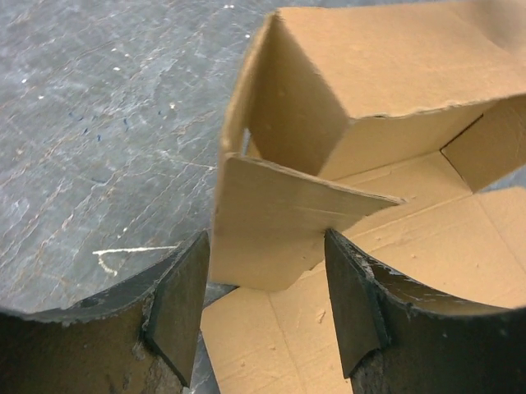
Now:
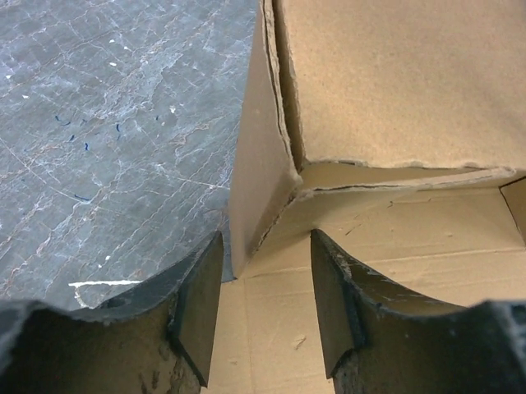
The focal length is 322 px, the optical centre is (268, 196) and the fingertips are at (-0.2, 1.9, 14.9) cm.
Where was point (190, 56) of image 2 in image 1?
[183, 61]
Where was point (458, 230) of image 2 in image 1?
[419, 191]
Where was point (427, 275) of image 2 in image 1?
[405, 234]
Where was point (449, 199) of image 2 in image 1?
[406, 168]
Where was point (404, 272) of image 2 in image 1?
[387, 237]
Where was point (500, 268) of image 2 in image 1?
[458, 214]
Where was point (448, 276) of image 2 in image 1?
[421, 230]
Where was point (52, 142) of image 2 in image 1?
[68, 135]
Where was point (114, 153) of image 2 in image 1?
[124, 142]
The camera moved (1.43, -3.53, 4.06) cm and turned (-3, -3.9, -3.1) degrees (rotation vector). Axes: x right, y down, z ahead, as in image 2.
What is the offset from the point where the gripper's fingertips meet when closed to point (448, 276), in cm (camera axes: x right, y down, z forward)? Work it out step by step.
Match in image 1: (421, 230)
Lens distortion: small
Without the rotation = (421, 230) rotated by (3, 3.9, 3.1) degrees = (446, 223)
Disparity in y = 223 - 276 = -53 px
Pixels from centre = 223 - 196 = 27 px
Depth = (focal length * move down - pixels from centre * move ahead) / disparity = (322 * (-3.53) - 27 * 4.06) / (-53) = (-1136.66 - 109.62) / (-53) = -1246.28 / (-53) = 23.5 cm
Right of the camera ≈ 13.3 cm
Down from the camera ≈ 5.9 cm
Offset = (right, down, depth) - fingertips = (13.3, 5.9, 23.5) - (-0.2, 1.9, 14.9) = (13.5, 4.0, 8.6) cm
Between the fingers? no
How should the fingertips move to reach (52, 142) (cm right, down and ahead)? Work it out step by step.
Match in image 1: (68, 135)
Lens distortion: small
Without the rotation = (68, 135) rotated by (3, 3.9, 3.1) degrees = (99, 110)
Disparity in x = 99 - 52 = 47 px
Pixels from centre = 99 - 268 = -169 px
Depth = (focal length * move right - pixels from centre * move ahead) / disparity = (322 * 1.43 - (-169) * 4.06) / 47 = (460.46 - (-686.14)) / 47 = 1146.6 / 47 = 24.4 cm
Right of the camera ≈ -16.6 cm
Down from the camera ≈ -4.2 cm
Offset = (right, down, depth) - fingertips = (-16.6, -4.2, 24.4) - (-0.2, 1.9, 14.9) = (-16.4, -6.1, 9.5) cm
Between the fingers? no
